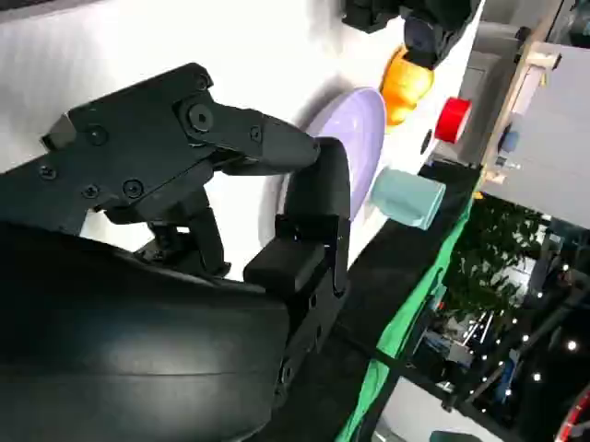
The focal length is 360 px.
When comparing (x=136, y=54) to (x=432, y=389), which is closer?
(x=136, y=54)

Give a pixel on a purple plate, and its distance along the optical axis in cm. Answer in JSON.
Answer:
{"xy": [364, 138], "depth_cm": 41.9}

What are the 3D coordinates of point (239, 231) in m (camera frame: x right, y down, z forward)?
(-0.045, 0.006, 0.293)

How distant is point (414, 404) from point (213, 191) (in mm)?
2011

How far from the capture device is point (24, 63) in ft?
0.430

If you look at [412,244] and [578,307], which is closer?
[412,244]

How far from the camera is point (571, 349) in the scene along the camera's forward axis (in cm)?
424.2

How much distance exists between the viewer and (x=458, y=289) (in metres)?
4.205

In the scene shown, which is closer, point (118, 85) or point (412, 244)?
point (118, 85)

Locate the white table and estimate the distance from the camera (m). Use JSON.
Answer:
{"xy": [139, 55], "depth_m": 0.166}

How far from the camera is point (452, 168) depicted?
3.658 feet

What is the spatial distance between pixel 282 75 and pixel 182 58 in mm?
92

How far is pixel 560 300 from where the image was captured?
4.432 meters

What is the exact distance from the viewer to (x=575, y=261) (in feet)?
14.458

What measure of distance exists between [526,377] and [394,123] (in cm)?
513.4

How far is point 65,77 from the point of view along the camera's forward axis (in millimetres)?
144

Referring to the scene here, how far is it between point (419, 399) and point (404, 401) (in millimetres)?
82

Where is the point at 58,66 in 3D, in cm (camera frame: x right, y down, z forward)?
(-9.3, -6.2, 14.0)

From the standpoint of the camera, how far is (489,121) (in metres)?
1.848
